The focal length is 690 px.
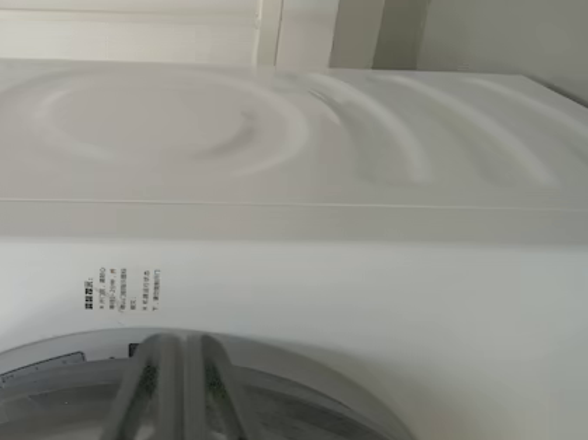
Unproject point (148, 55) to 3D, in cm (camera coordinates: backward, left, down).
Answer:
(-111.4, 23.8, -27.1)

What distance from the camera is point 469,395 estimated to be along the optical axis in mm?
450

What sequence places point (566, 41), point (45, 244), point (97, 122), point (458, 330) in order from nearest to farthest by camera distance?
1. point (45, 244)
2. point (458, 330)
3. point (97, 122)
4. point (566, 41)

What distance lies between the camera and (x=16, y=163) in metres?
0.431

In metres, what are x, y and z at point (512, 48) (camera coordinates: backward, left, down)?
(-0.819, -0.237, -0.189)

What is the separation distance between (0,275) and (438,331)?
254 millimetres

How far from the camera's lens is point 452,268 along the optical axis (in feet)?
1.324

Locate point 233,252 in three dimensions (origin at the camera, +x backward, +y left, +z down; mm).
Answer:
(-374, 33, 18)

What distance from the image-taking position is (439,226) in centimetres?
41.8

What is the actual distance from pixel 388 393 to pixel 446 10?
2.172 ft

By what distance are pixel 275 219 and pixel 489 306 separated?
13.1cm

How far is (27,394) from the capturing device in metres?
0.353

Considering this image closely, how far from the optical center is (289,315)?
1.307ft

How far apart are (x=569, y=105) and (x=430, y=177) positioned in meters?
0.244

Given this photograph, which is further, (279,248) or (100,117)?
(100,117)

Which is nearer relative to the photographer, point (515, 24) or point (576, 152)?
point (576, 152)

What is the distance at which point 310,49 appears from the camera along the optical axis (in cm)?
116.2

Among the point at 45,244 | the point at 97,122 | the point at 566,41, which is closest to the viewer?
the point at 45,244

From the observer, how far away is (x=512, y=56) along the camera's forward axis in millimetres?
814

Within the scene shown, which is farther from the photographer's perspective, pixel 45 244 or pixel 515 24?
pixel 515 24

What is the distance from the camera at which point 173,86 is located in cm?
60.5

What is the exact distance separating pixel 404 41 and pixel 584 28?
1.110 ft

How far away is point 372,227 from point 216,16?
763 mm
